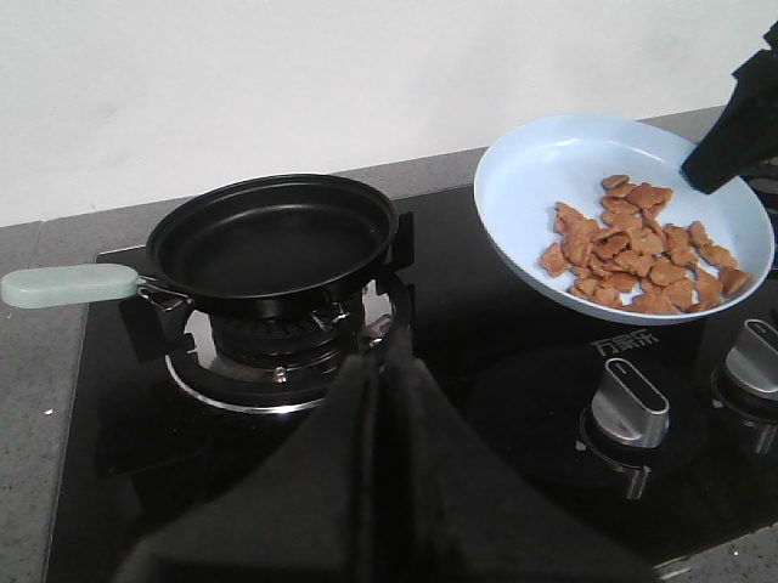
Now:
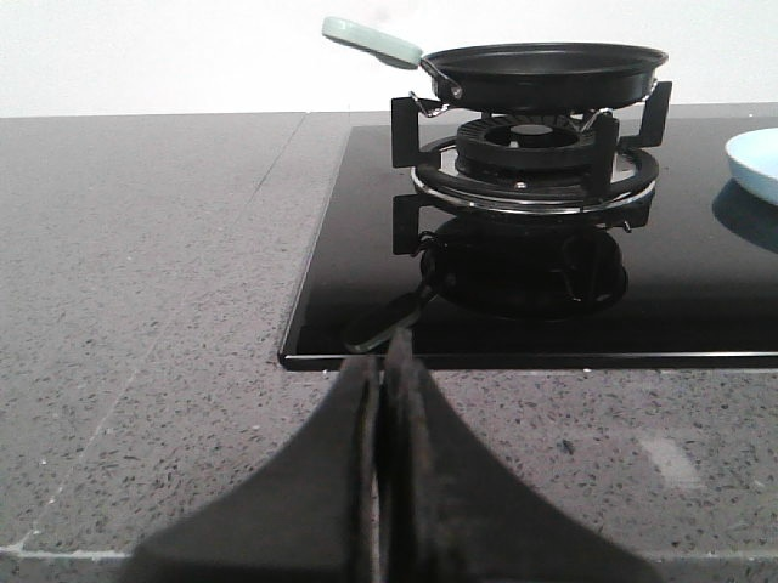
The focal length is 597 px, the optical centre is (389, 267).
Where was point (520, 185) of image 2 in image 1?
[279, 372]
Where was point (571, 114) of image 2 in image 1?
[314, 313]
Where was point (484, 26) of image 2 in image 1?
[229, 107]
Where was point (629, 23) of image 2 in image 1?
[375, 88]
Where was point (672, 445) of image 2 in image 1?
out of view
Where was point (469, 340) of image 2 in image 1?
out of view
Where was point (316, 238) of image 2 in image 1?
[56, 508]
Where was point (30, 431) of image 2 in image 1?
out of view
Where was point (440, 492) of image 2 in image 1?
on the gripper
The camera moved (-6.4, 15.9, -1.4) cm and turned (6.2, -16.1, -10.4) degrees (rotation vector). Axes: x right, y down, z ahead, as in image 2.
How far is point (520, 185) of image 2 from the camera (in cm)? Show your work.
Match in image 1: (279, 372)
Lens distortion: small
Corrected for the turn = (279, 372) rotated by (-6.2, 16.1, 10.4) degrees = (424, 431)
Parallax in y = 431 - 185 = 246 px
Pixels from centre = 431 - 267 = 164 px
Depth = (focal length * move down - pixels from centre * move ahead) / parallax = (597 * 15.9 - 164 * (-1.4)) / 246 = (9492.3 - (-229.6)) / 246 = 9721.9 / 246 = 39.5 cm
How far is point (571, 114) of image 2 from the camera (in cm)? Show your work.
Match in image 1: (314, 313)
Lens distortion: small
Corrected for the turn = (314, 313) rotated by (-6.2, 16.1, 10.4) degrees = (469, 380)
Parallax in y = 380 - 114 = 266 px
Pixels from centre = 380 - 267 = 113 px
Depth = (focal length * move down - pixels from centre * move ahead) / parallax = (597 * 15.9 - 113 * (-1.4)) / 266 = (9492.3 - (-158.2)) / 266 = 9650.5 / 266 = 36.3 cm
